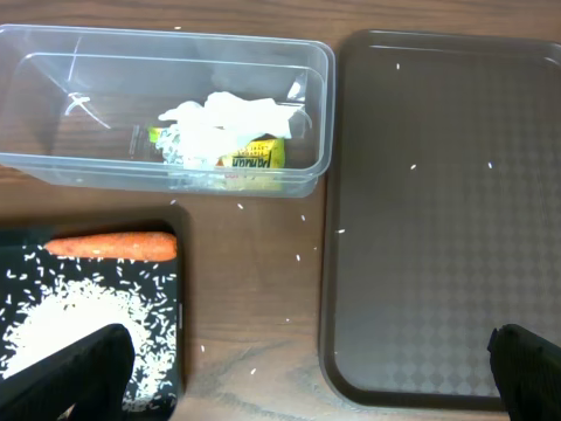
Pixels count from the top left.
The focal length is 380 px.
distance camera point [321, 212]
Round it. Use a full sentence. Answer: Seen from the camera, point [321, 212] lies at a depth of 0.40 meters.
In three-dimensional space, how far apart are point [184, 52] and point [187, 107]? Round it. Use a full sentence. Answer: The distance of point [184, 52] from point [187, 107] is about 0.05 meters.
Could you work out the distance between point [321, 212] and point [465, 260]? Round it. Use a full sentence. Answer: A straight line from point [321, 212] to point [465, 260] would be 0.16 meters long.
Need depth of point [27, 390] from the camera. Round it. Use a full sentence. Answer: From the lens, point [27, 390] is about 0.07 meters away.
